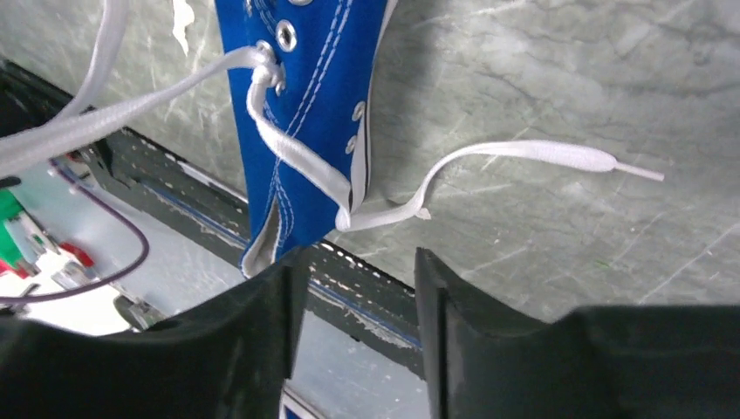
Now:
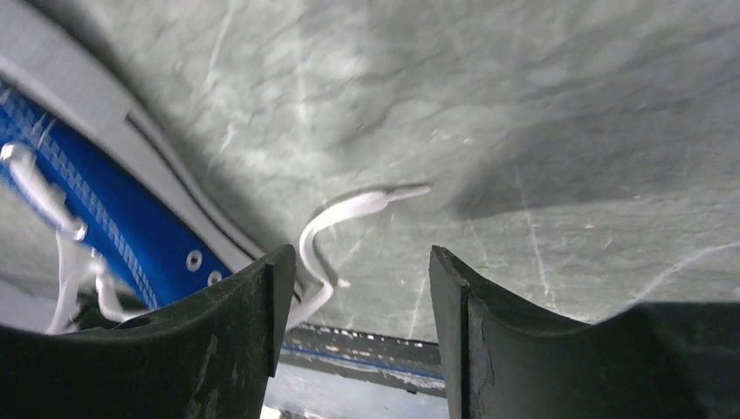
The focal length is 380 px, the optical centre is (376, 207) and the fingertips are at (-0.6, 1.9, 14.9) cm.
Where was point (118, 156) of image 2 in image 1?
out of view
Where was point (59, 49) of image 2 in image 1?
out of view
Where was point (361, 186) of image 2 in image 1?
[591, 138]
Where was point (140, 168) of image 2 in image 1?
out of view
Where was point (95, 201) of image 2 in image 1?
out of view
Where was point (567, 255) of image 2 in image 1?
[699, 288]
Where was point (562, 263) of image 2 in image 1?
[683, 292]
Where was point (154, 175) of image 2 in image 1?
out of view
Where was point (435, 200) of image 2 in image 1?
[647, 187]
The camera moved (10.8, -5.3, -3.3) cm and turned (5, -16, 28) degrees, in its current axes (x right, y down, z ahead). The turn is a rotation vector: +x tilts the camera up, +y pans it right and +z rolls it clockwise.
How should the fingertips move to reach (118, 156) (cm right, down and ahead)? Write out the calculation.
Match in image 1: out of view, so can't triangulate
Depth by eye ≈ 15.1 cm
Right of the camera ≈ -10.4 cm
Down from the camera ≈ -2.1 cm
From the fingertips = (right, down, depth) − fingertips = (-10.4, -2.1, 15.1) − (-0.6, 1.9, 14.9) = (-9.8, -4.0, 0.2) cm
Between the fingers? no
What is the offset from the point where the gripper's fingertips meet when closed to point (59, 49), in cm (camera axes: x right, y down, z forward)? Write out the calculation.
Match in image 1: out of view, so can't triangulate
Depth by eye ≈ 13.2 cm
Right of the camera ≈ -11.2 cm
Down from the camera ≈ -5.6 cm
From the fingertips = (right, down, depth) − fingertips = (-11.2, -5.6, 13.2) − (-0.6, 1.9, 14.9) = (-10.6, -7.5, -1.7) cm
Between the fingers? no
